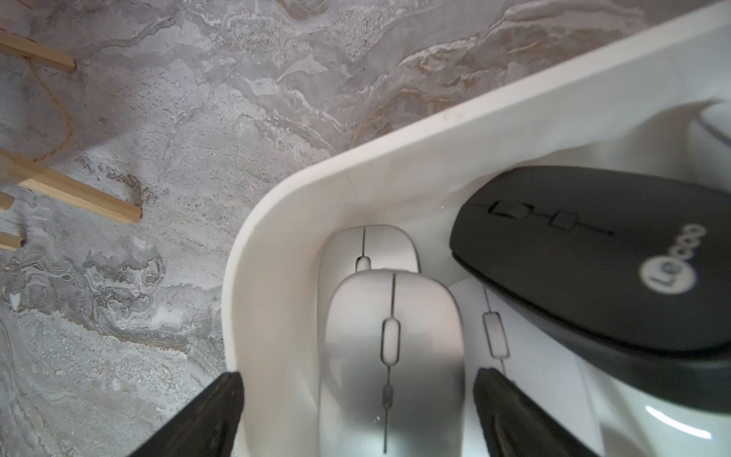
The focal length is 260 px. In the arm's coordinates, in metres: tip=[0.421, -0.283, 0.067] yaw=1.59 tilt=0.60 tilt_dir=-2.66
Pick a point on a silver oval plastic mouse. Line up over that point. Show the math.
Silver oval plastic mouse: pixel (392, 360)
Spot straight below the gripper: (359, 378)
Gap right in the picture: about 0.012 m
Gap up in the picture: about 0.007 m
Picture right, in the arm's axes = (cos(yaw), sin(yaw)) = (cos(1.59), sin(1.59)) = (-0.019, 1.000)
Picture up, in the arm's axes = (-sin(yaw), cos(yaw)) = (-1.000, -0.019)
Move = gap right * picture right + gap up * picture up = 0.012 * (-0.019, 1.000) + 0.007 * (-1.000, -0.019) = (-0.007, 0.012) m
New position = tip + move = (0.421, -0.283) + (-0.007, 0.012) = (0.414, -0.271) m
Distance to move = sqrt((-0.007)^2 + 0.012^2) = 0.014 m
Lined up to begin with (within 0.02 m)? 0.014 < 0.02, so yes
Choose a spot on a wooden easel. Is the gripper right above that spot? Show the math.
Wooden easel: pixel (77, 191)
Spot straight below the gripper: (359, 378)
Gap right in the picture: about -0.209 m
Gap up in the picture: about 0.084 m
Picture right, in the arm's axes = (cos(yaw), sin(yaw)) = (cos(1.59), sin(1.59)) = (-0.019, 1.000)
Picture up, in the arm's axes = (-sin(yaw), cos(yaw)) = (-1.000, -0.019)
Move = gap right * picture right + gap up * picture up = -0.209 * (-0.019, 1.000) + 0.084 * (-1.000, -0.019) = (-0.080, -0.211) m
New position = tip + move = (0.421, -0.283) + (-0.080, -0.211) = (0.341, -0.494) m
Distance to move = sqrt((-0.080)^2 + (-0.211)^2) = 0.226 m
Lined up (within 0.02 m)? 0.226 >= 0.02, so no
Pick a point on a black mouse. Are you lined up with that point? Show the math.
Black mouse: pixel (605, 248)
Spot straight below the gripper: (359, 378)
Gap right in the picture: about 0.079 m
Gap up in the picture: about 0.044 m
Picture right, in the arm's axes = (cos(yaw), sin(yaw)) = (cos(1.59), sin(1.59)) = (-0.019, 1.000)
Picture up, in the arm's axes = (-sin(yaw), cos(yaw)) = (-1.000, -0.019)
Move = gap right * picture right + gap up * picture up = 0.079 * (-0.019, 1.000) + 0.044 * (-1.000, -0.019) = (-0.046, 0.078) m
New position = tip + move = (0.421, -0.283) + (-0.046, 0.078) = (0.375, -0.205) m
Distance to move = sqrt((-0.046)^2 + 0.078^2) = 0.091 m
Lined up (within 0.02 m)? 0.091 >= 0.02, so no
